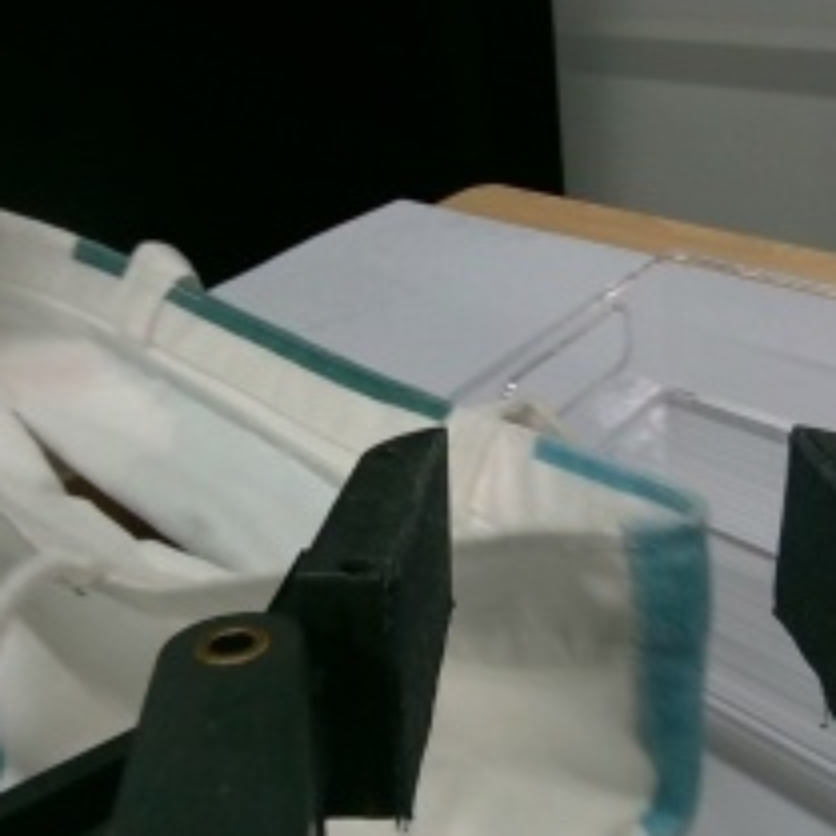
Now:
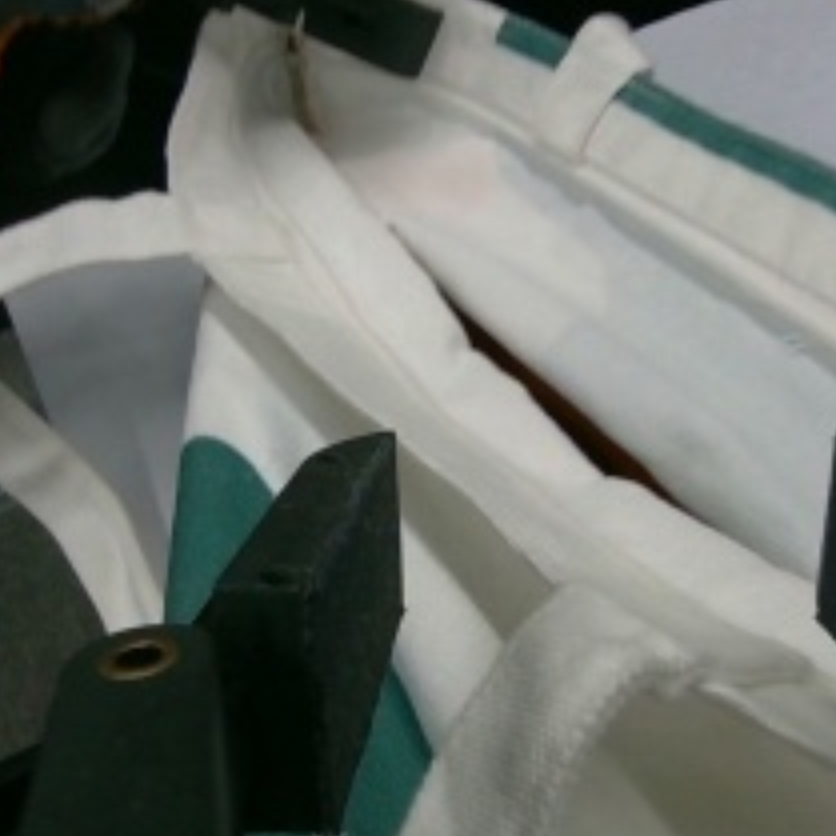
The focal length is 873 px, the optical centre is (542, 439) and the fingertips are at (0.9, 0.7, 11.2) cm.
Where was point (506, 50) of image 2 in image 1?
[82, 264]
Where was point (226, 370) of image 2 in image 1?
out of view
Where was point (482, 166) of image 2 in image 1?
[82, 355]
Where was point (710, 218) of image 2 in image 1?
[234, 377]
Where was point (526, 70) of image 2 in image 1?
[100, 279]
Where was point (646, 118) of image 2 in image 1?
[188, 311]
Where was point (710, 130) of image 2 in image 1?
[231, 317]
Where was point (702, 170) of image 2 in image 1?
[227, 345]
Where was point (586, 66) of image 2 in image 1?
[143, 276]
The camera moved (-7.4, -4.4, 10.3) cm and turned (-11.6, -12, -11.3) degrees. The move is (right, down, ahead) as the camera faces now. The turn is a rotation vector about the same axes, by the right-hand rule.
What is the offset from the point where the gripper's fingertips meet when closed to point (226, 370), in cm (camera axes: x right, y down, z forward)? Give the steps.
Match in image 1: out of view, so can't triangulate
Estimated depth ≈ 25.8 cm
Right of the camera = (x - centre x) * depth / focal length = (226 - 542) * 25.8 / 873 = -9.3 cm
Down from the camera = (y - centre y) * depth / focal length = (370 - 439) * 25.8 / 873 = -2.0 cm
From the fingertips = (right, down, depth) - fingertips = (-9.3, -2.0, 25.8) - (0.9, 0.7, 11.2) = (-10.2, -2.7, 14.6) cm
Between the fingers? no
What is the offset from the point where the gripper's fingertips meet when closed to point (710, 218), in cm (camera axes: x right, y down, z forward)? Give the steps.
Match in image 1: (234, 377)
Lens distortion: small
Without the rotation = (234, 377) rotated by (11.6, 12, 11.3) degrees = (454, 160)
Disparity in x = 454 - 710 = -256 px
Pixels from centre = 454 - 542 = -88 px
Depth = (focal length * move right - pixels from centre * move ahead) / disparity = (873 * (-7.4) - (-88) * 10.3) / (-256) = (-6460.2 - (-906.4)) / (-256) = -5553.8 / (-256) = 21.7 cm
Right of the camera = (x - centre x) * depth / focal length = (710 - 542) * 21.7 / 873 = 4.2 cm
Down from the camera = (y - centre y) * depth / focal length = (218 - 439) * 21.7 / 873 = -5.5 cm
From the fingertips = (right, down, depth) - fingertips = (4.2, -5.5, 21.7) - (0.9, 0.7, 11.2) = (3.3, -6.2, 10.5) cm
Between the fingers? no
